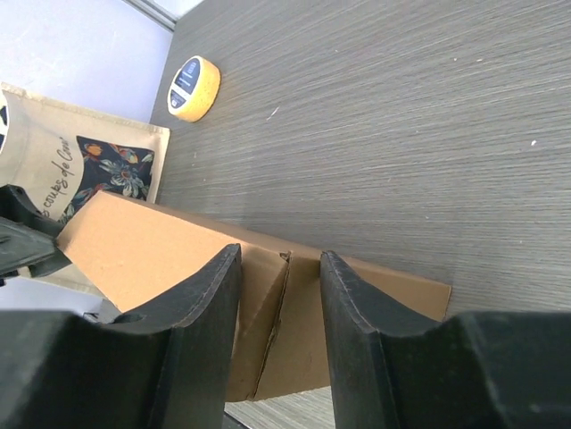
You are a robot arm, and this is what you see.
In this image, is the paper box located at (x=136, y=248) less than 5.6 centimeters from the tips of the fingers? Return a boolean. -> False
